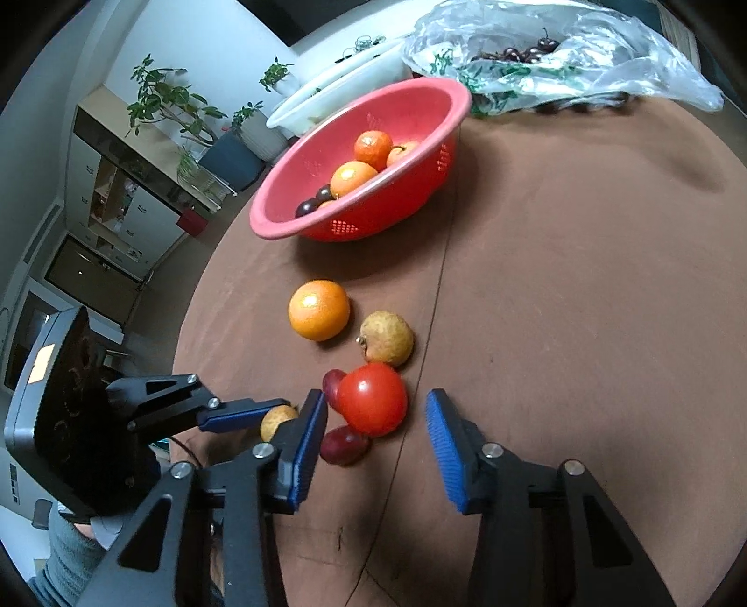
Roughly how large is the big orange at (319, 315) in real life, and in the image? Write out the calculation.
Actual span ≈ 3.5 cm
Opposite edges: (319, 280), (319, 341)
Span in the image = 341 − 280 = 61 px
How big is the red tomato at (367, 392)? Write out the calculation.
Actual span ≈ 3.1 cm
Opposite edges: (351, 372), (396, 427)
Span in the image = √((396 − 351)² + (427 − 372)²) = 71 px
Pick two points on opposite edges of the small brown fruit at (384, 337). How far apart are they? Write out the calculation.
Actual span ≈ 2.6 cm
Opposite edges: (359, 333), (413, 343)
Span in the image = √((413 − 359)² + (343 − 333)²) = 55 px
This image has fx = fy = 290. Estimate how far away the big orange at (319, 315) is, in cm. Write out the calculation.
Distance from the camera = focal length × actual span / span in the image = 290 × 3.5 / 61 = 16.6 cm
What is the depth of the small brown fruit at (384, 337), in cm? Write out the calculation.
Distance from the camera = focal length × actual span / span in the image = 290 × 2.6 / 55 = 13.7 cm
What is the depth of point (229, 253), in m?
0.359
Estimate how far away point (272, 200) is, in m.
0.220
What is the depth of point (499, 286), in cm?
13.4
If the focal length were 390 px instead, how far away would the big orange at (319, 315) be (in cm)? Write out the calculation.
Distance from the camera = focal length × actual span / span in the image = 390 × 3.5 / 61 = 22.4 cm
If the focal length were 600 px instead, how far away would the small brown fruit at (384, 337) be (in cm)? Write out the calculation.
Distance from the camera = focal length × actual span / span in the image = 600 × 2.6 / 55 = 28.4 cm
